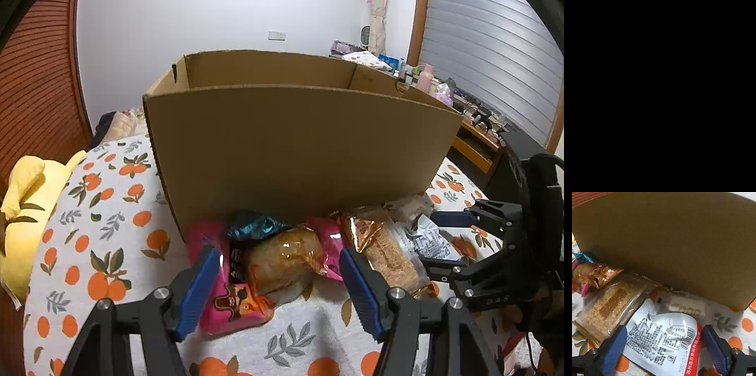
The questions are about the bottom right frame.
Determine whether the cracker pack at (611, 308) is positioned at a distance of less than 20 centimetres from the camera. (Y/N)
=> Y.
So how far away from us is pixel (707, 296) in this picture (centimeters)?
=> 14.2
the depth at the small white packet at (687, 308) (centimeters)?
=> 12.1
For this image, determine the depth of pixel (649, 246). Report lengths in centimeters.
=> 12.3
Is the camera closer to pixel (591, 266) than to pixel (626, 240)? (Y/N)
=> N.
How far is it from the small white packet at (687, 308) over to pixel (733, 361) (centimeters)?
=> 7.2
